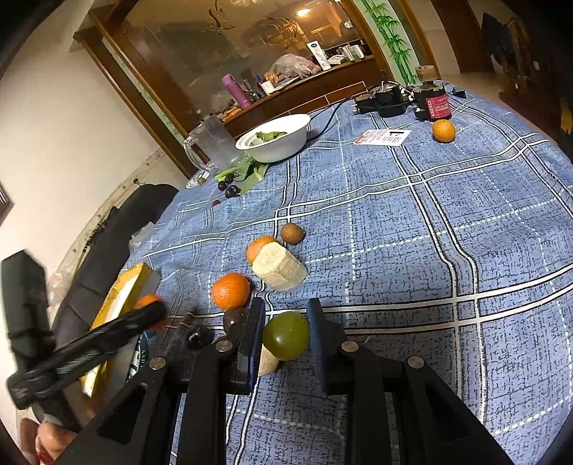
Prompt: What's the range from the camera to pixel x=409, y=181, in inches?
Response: ~7.5 inches

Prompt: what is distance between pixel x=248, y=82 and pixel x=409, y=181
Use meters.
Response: ~1.199 meters

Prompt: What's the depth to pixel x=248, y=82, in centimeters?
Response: ~96.9 centimeters

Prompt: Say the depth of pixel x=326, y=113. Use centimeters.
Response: ~46.5 centimeters

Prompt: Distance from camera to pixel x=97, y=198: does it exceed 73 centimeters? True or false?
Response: true

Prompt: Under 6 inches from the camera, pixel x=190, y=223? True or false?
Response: false

